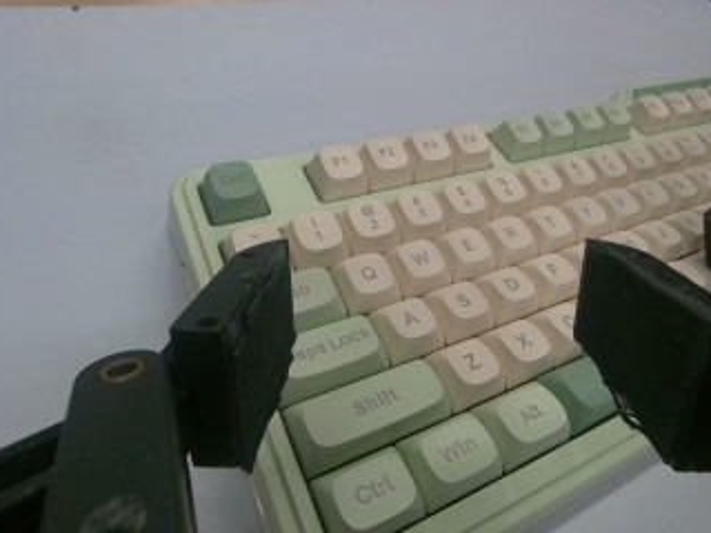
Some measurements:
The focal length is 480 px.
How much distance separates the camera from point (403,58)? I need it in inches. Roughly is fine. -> 12 inches
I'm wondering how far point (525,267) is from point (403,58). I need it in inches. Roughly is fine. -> 8 inches
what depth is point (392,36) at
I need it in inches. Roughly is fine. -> 13 inches
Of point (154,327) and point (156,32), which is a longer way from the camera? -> point (156,32)
